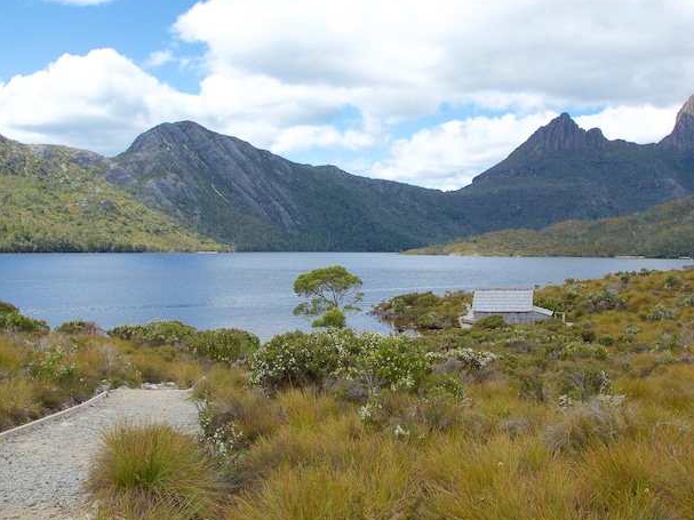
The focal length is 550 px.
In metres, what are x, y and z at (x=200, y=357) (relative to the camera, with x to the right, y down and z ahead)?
(-6.07, 4.11, 23.31)

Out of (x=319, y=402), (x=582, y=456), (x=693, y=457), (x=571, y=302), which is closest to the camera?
(x=693, y=457)

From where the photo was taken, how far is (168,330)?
29.3 m

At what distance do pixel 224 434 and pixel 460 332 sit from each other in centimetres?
3264

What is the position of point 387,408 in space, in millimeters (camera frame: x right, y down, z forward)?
(581, 2111, 7725)

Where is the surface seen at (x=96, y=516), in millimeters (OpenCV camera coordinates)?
(-2022, 2088, 4550)

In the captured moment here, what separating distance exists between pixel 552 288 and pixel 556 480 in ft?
181

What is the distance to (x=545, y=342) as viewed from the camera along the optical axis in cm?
2471

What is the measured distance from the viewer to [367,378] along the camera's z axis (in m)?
10.1

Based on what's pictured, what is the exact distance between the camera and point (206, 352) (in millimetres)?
23668

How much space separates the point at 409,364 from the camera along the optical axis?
1041 cm

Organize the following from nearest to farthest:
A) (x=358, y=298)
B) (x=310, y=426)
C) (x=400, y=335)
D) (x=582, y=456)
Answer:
1. (x=582, y=456)
2. (x=310, y=426)
3. (x=400, y=335)
4. (x=358, y=298)

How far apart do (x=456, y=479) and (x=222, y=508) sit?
2.13 meters

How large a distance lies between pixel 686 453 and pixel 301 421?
477 centimetres

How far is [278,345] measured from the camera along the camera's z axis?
42.3 ft

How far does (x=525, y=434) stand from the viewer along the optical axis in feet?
18.8

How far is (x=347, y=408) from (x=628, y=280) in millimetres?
44590

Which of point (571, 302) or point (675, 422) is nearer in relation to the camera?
point (675, 422)

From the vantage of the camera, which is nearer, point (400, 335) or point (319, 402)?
point (319, 402)

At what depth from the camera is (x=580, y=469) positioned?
15.1 feet

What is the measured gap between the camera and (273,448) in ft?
19.9

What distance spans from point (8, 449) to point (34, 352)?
699cm

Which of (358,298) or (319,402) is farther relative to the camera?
(358,298)
